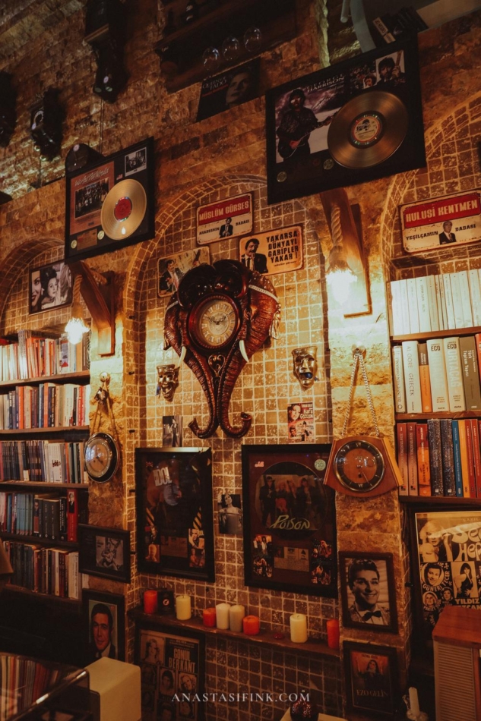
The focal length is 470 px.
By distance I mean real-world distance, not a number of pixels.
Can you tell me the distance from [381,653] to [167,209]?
8.95 feet

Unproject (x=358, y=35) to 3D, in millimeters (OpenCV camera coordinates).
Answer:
(642, -1775, 2543)

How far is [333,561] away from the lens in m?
2.44

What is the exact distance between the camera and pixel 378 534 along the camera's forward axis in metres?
2.19

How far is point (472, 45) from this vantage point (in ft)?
7.16

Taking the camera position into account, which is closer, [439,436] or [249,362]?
[439,436]

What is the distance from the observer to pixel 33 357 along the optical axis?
3.66m

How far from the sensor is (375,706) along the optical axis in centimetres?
209

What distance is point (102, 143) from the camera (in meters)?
3.61

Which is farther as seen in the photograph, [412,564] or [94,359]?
[94,359]

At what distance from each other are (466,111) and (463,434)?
1585mm

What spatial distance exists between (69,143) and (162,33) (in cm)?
113

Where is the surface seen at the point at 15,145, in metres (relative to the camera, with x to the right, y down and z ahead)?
(-2.06, -1.98, 4.28)

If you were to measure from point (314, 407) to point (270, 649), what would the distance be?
52.6 inches

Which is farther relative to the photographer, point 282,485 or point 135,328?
point 135,328

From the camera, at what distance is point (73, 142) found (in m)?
3.83

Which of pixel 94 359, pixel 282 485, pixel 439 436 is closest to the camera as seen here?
pixel 439 436

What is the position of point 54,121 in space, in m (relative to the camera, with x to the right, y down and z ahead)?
(-1.54, -1.98, 3.85)

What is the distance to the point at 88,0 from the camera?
12.3ft

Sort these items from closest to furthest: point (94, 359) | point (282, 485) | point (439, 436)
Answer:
1. point (439, 436)
2. point (282, 485)
3. point (94, 359)

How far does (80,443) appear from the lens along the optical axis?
3.33 meters

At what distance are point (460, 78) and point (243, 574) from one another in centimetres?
280

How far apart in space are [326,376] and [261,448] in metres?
0.55
